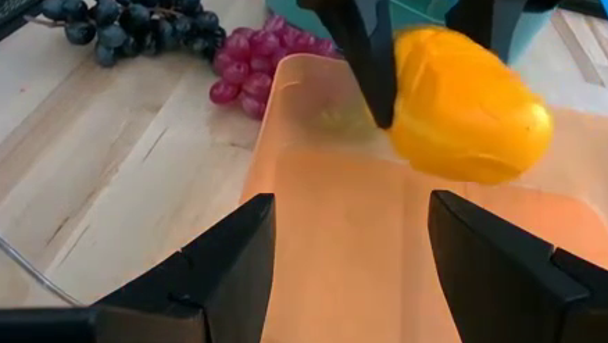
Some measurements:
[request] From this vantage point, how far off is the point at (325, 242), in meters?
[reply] ~0.267m
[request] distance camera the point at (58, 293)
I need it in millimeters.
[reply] ~220mm
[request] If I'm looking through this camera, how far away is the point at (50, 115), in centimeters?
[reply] ~30.0cm
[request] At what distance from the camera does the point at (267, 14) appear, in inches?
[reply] ~17.6in
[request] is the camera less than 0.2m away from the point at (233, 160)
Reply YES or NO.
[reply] NO
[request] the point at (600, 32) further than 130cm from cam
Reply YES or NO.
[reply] NO
